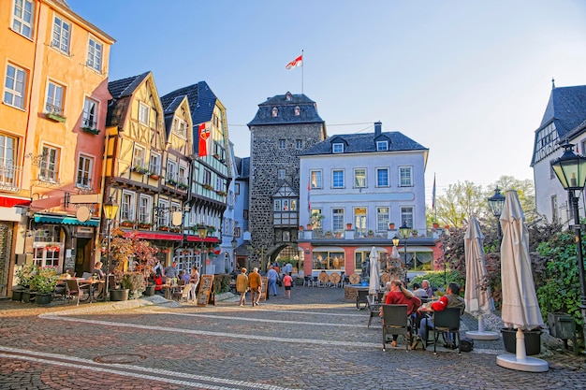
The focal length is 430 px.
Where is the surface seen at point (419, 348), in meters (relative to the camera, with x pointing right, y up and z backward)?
(2.61, -3.15, -8.84)

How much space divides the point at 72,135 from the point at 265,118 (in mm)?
28515

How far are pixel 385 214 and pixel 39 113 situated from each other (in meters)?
27.0

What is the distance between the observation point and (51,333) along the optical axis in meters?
9.30

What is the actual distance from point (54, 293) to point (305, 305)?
9.38 m

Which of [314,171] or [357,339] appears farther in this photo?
[314,171]

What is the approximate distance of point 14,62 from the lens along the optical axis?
15781 mm

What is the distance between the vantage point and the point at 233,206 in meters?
41.0

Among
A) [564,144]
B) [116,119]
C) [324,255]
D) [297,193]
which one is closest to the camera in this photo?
[564,144]

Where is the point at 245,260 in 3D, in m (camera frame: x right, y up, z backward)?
(-4.80, -6.66, -43.72)

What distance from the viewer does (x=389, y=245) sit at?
33.7 metres

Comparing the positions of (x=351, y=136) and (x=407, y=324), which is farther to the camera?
(x=351, y=136)

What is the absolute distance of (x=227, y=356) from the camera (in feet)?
25.2

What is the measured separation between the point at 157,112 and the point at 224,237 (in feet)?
52.1

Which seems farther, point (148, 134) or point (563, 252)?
point (148, 134)

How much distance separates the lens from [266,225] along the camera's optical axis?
4325 centimetres

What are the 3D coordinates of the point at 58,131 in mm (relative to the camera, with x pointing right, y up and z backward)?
(-9591, 2604, -17594)

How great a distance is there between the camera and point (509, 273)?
724cm

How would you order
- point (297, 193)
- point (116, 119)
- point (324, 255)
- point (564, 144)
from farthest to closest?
point (297, 193) → point (324, 255) → point (116, 119) → point (564, 144)

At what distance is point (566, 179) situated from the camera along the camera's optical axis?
7.13 meters

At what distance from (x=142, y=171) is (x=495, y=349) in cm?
1836

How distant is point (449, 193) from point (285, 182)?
738 inches

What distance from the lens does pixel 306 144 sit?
145 feet
